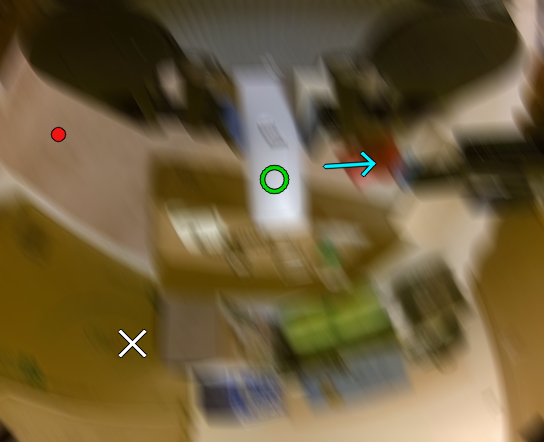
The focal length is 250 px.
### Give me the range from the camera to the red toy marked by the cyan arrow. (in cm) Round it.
24 cm.

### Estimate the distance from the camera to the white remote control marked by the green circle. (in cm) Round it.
14 cm.

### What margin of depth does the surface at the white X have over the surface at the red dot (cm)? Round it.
13 cm.

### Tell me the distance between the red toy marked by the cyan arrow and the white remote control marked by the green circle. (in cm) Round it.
15 cm.

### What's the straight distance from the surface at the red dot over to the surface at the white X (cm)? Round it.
33 cm.

